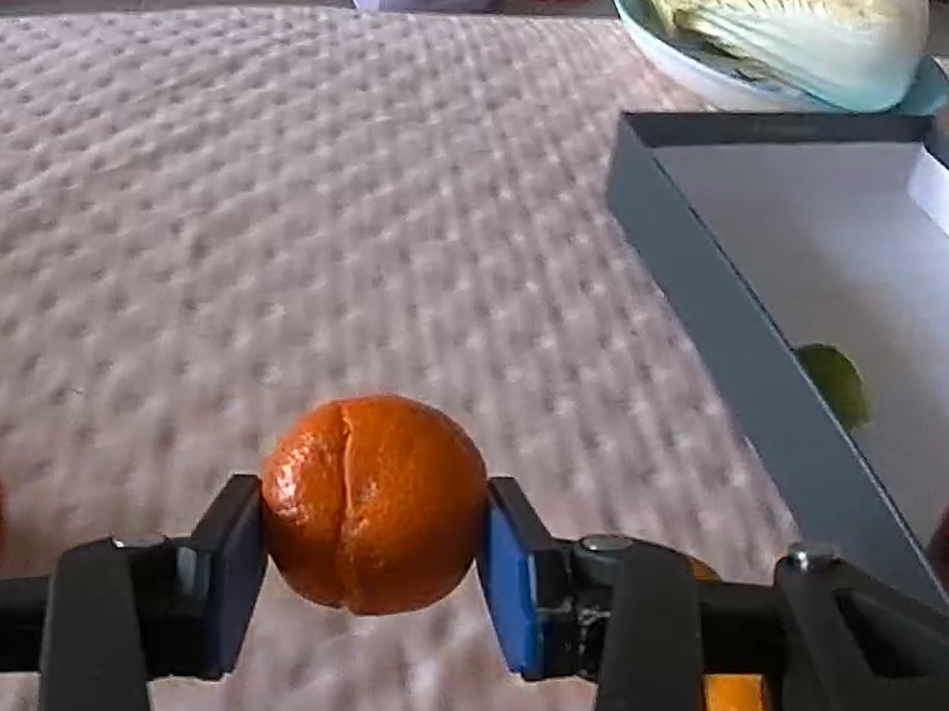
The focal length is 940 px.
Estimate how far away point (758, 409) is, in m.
0.270
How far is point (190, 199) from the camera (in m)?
0.364
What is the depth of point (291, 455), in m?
0.145
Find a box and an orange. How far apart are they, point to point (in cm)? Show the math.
Box: at (873, 239), depth ≈ 36.8 cm
Orange: at (373, 487), depth ≈ 13.7 cm
Offset in the image plane ≈ 22.4 cm
Depth offset = 36.8 - 13.7 = 23.1 cm
Straight-line distance = sqrt(offset in the image plane^2 + depth offset^2) = sqrt(22.4^2 + 23.1^2) = 32.2 cm
